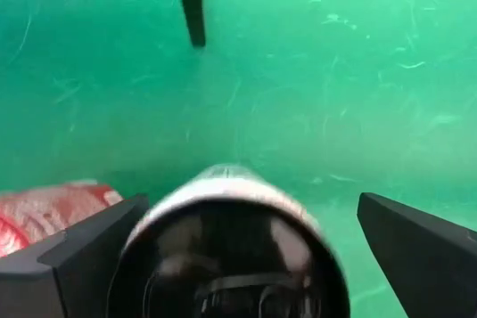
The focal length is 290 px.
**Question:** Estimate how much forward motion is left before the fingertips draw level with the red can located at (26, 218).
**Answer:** Approximately 1.5 cm.

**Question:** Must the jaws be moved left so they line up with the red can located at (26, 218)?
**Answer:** Yes

